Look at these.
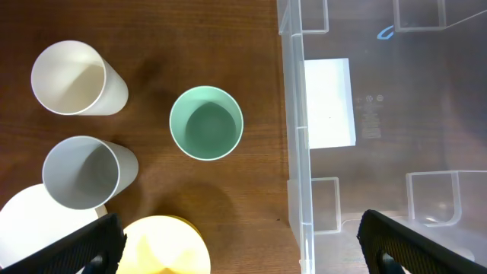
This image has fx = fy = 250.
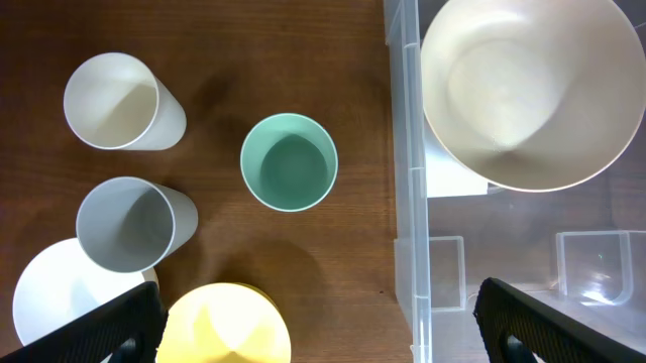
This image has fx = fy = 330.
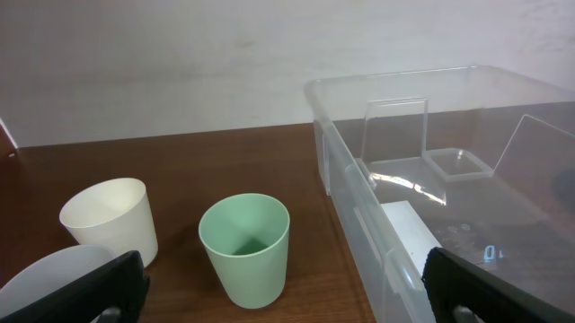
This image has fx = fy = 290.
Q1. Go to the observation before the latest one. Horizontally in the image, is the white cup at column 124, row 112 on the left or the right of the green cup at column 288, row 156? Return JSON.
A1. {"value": "left"}

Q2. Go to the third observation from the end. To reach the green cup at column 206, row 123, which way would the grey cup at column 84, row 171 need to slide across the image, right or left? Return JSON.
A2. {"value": "right"}

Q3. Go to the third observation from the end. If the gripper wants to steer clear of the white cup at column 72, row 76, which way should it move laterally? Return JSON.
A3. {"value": "right"}

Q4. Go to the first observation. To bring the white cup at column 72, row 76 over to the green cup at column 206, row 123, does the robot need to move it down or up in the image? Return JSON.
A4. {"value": "down"}

